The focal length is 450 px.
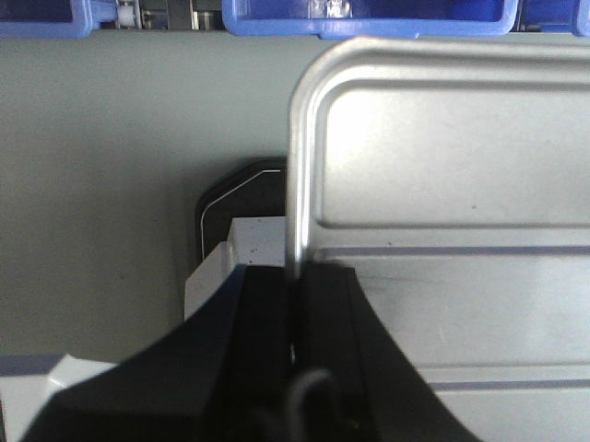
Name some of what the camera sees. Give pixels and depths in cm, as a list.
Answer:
- silver tray [442,174]: 12.0 cm

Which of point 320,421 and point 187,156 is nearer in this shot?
point 320,421

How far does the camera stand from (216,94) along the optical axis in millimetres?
910

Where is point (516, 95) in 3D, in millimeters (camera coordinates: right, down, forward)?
(59, -27, 116)

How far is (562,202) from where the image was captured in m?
0.125

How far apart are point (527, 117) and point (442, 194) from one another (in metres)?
0.028

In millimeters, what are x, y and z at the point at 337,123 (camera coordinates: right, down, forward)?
(14, -19, 114)

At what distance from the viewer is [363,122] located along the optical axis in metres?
0.115

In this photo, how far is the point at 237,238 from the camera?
36.93 inches

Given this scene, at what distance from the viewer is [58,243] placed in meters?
0.951

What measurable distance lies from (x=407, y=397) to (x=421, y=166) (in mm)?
65

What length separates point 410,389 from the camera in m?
0.073

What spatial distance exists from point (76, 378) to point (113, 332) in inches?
26.62

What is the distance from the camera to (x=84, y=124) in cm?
88.9

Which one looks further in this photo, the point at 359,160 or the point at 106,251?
the point at 106,251

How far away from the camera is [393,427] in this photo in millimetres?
63

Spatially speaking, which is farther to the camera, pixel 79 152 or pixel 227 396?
pixel 79 152

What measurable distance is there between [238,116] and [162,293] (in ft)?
1.527
